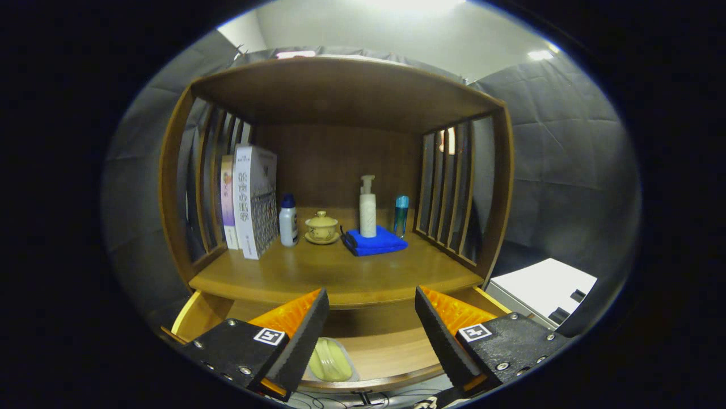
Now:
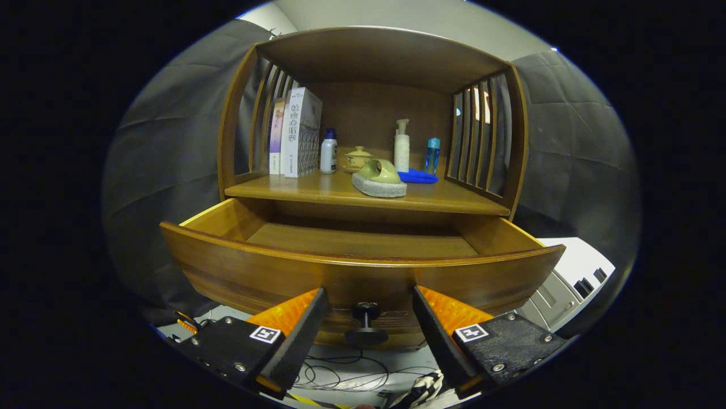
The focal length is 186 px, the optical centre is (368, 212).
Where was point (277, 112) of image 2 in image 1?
[225, 176]
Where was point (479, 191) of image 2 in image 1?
[452, 254]
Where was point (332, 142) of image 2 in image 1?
[291, 211]
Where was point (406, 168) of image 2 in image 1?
[373, 232]
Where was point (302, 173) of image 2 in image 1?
[262, 251]
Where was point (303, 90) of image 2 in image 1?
[250, 150]
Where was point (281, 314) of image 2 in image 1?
on the gripper
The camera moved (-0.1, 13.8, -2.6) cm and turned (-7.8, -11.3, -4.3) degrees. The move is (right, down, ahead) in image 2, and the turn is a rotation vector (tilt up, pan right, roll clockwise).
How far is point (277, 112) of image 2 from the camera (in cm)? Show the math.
Match in image 1: (225, 176)
Lens distortion: too large to triangulate
Estimated depth ≈ 36.9 cm
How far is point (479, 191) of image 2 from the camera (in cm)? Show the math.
Match in image 1: (452, 254)
Lens distortion: too large to triangulate
Estimated depth ≈ 38.7 cm
